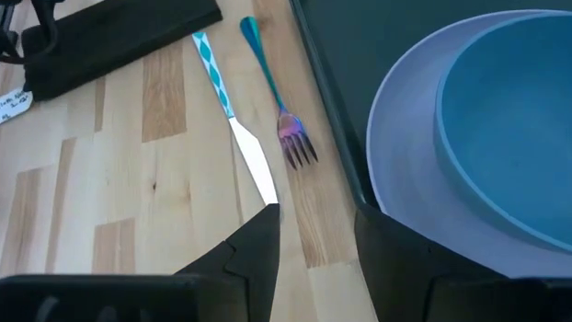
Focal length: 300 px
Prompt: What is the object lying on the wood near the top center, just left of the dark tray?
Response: It is a fork.

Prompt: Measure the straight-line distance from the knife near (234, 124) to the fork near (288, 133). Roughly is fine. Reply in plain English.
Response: The straight-line distance between the knife near (234, 124) and the fork near (288, 133) is 54 millimeters.

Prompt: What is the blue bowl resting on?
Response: The blue bowl is resting on a lavender plate.

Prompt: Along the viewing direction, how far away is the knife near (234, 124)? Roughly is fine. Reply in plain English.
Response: The knife near (234, 124) is at a depth of 288 millimeters.

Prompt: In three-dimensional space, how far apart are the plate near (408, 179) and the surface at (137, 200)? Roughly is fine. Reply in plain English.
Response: distance from the plate near (408, 179) to the surface at (137, 200) is roughly 235 millimeters

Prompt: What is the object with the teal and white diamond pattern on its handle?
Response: A table knife

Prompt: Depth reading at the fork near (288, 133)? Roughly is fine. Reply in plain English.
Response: The fork near (288, 133) is at a depth of 275 millimeters.

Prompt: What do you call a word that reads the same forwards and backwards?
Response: A palindrome

